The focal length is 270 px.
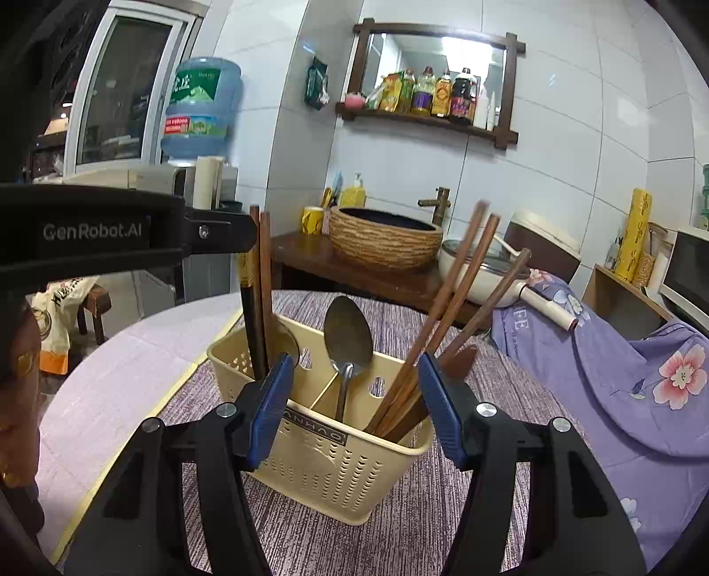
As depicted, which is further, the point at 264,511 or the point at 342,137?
the point at 342,137

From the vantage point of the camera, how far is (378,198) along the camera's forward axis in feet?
3.734

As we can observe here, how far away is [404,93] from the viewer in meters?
0.879

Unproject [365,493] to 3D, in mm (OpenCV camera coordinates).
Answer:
(8, 142, 148)

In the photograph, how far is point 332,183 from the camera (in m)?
1.193

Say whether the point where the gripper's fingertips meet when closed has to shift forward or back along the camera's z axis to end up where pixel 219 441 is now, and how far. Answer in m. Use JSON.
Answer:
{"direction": "back", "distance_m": 0.066}

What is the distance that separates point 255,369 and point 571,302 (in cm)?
73.7

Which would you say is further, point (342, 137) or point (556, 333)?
point (342, 137)

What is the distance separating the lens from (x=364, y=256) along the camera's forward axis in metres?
0.789

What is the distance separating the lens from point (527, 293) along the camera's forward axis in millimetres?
602

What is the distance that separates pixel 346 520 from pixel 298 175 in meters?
1.074

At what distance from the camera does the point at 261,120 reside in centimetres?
79.9

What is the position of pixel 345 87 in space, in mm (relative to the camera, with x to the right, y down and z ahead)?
(-40, -917, 1015)

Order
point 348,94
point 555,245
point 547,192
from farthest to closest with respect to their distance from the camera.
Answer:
1. point 348,94
2. point 547,192
3. point 555,245

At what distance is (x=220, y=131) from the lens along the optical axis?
77.6cm

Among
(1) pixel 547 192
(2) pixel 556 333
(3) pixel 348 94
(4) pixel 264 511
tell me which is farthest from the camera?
(3) pixel 348 94

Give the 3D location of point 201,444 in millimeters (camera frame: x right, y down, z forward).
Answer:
(-44, 46, 60)

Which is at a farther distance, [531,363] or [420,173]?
[420,173]

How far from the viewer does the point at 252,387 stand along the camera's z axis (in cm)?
9.6

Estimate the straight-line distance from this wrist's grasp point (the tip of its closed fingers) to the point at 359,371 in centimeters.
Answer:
5.2

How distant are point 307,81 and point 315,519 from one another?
116.7 centimetres

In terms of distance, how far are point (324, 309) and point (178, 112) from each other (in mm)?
831

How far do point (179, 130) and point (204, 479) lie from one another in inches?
39.42

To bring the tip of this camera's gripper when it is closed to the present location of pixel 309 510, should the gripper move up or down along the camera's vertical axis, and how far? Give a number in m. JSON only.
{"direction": "down", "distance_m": 0.169}

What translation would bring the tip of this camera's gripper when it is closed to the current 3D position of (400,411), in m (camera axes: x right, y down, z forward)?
(0.027, 0.040, 0.023)

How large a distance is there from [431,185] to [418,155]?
0.460 feet

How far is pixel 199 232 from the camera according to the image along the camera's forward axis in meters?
0.096
